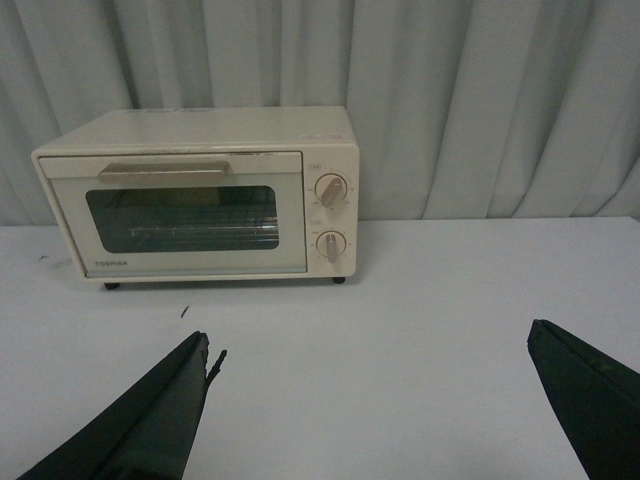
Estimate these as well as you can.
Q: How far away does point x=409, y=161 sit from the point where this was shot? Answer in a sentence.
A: The camera is 0.598 m from point x=409, y=161.
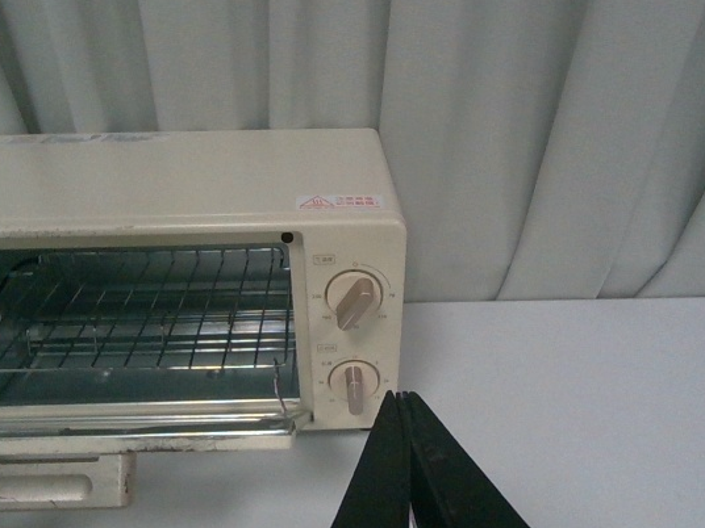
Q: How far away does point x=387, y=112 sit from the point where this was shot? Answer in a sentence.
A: The camera is 0.469 m from point x=387, y=112.
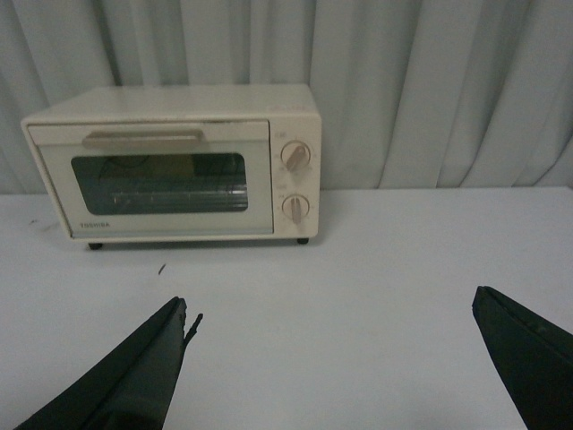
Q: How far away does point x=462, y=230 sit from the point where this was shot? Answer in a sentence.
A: The camera is 0.612 m from point x=462, y=230.
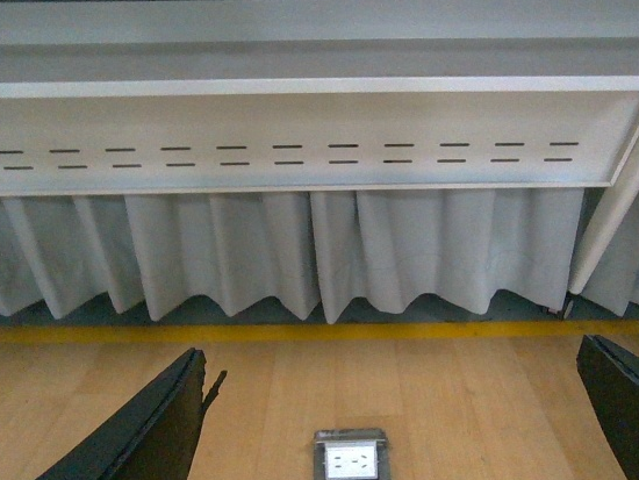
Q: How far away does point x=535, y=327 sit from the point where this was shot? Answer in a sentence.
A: The camera is 0.940 m from point x=535, y=327.
